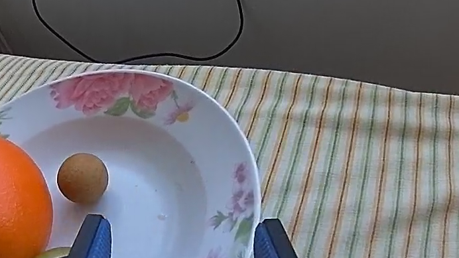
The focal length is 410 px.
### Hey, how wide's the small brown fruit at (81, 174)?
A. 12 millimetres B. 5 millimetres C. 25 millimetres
C. 25 millimetres

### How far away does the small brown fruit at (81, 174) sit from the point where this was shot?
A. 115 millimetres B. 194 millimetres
B. 194 millimetres

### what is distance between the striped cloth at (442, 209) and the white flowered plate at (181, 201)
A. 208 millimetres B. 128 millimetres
B. 128 millimetres

